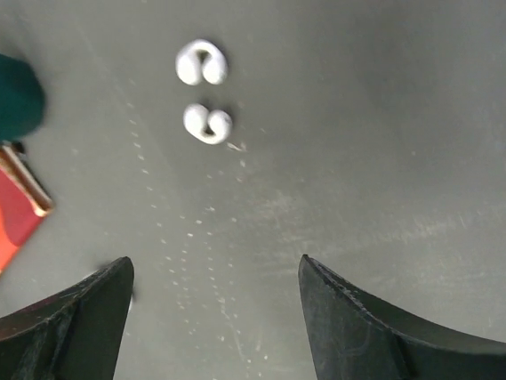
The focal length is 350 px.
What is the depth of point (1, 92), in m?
0.256
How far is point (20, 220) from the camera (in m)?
0.373
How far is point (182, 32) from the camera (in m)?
0.202
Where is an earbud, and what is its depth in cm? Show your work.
Position in the image: (192, 70)
Edge pixels: (176, 62), (226, 62)
Apparent size = 226 - 176 = 50 px
Real size: about 2.9 cm
Depth = focal length * real size / apparent size = 350 * 2.9 / 50 = 20.3 cm
